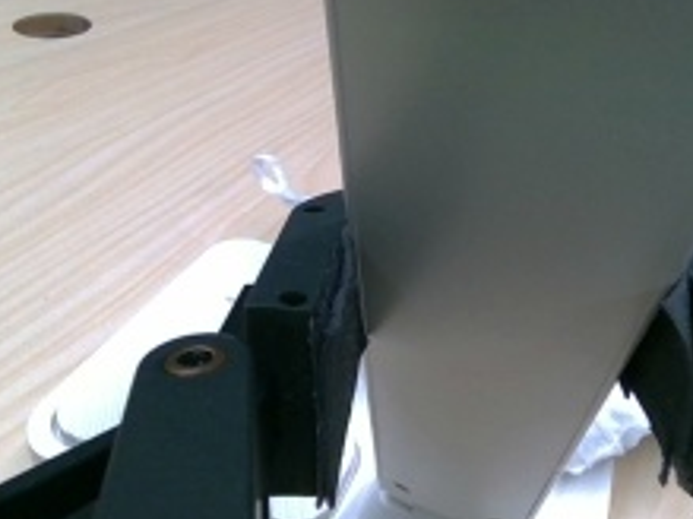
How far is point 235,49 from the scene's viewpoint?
48.8cm

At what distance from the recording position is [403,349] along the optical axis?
0.343 feet

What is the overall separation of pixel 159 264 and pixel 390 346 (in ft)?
0.699

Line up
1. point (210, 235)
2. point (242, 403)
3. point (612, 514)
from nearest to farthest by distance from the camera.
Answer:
point (242, 403) < point (612, 514) < point (210, 235)

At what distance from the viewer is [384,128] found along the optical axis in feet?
0.230

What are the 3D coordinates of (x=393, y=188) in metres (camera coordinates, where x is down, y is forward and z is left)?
(-0.008, 0.077, -0.005)

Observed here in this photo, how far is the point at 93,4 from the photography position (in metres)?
0.533

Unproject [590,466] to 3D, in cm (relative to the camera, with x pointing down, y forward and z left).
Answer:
(6.4, 20.7, -7.5)

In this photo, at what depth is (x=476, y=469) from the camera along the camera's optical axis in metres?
0.145

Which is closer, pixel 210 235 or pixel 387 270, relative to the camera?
pixel 387 270

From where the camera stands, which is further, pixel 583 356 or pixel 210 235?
pixel 210 235

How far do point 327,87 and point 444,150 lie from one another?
0.395 m

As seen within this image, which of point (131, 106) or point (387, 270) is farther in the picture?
point (131, 106)

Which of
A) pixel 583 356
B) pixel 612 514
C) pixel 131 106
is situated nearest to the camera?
pixel 583 356

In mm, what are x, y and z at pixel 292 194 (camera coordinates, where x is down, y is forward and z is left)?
(-33, 347, 26)

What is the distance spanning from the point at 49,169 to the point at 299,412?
12.28 inches

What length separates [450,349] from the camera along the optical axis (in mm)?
98

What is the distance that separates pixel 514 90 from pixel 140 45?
463mm

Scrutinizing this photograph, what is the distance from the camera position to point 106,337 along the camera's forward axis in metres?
0.268

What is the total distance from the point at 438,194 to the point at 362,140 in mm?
10

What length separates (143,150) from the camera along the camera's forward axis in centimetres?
37.3

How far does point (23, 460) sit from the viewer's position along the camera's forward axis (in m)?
0.226
